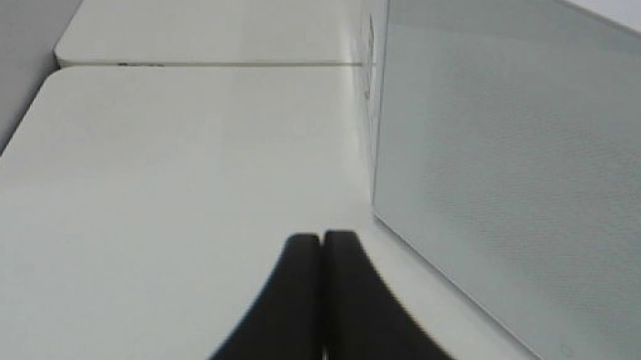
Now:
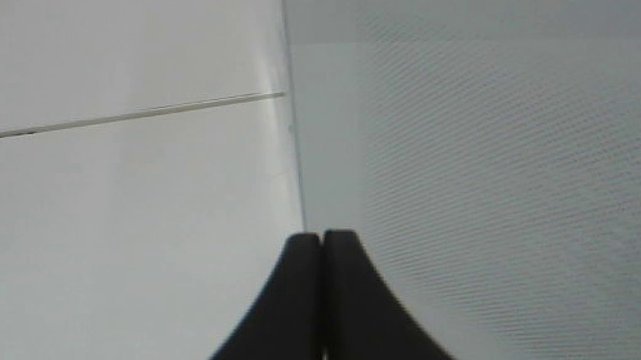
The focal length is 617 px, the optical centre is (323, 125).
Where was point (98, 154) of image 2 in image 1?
[213, 91]
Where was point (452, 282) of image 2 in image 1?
[477, 220]
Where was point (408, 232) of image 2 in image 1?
[453, 183]
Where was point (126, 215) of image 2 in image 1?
[234, 142]
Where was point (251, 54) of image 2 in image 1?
[338, 25]
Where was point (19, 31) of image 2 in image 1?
out of view
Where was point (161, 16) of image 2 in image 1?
out of view
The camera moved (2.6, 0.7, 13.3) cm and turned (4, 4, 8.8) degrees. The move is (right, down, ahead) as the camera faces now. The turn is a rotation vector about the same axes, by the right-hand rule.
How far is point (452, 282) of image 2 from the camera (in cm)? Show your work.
In image 1: (477, 220)
Lens distortion: small
Corrected for the turn = (477, 220) rotated by (-4, -4, -8.8) degrees = (450, 241)
Parallax in y = 241 − 282 = -41 px
Pixels from centre = 241 − 125 = 116 px
Depth = (focal length × move down − pixels from centre × move ahead) / parallax = (617 × 0.7 − 116 × 13.3) / (-41) = (431.9 − 1542.8) / (-41) = -1110.9 / (-41) = 27.1 cm
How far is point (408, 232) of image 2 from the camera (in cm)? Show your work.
In image 1: (453, 183)
Lens distortion: small
Corrected for the turn = (453, 183) rotated by (-4, -4, -8.8) degrees = (420, 208)
Parallax in y = 208 − 232 = -24 px
Pixels from centre = 208 − 125 = 83 px
Depth = (focal length × move down − pixels from centre × move ahead) / parallax = (617 × 0.7 − 83 × 13.3) / (-24) = (431.9 − 1103.9) / (-24) = -672 / (-24) = 28.0 cm
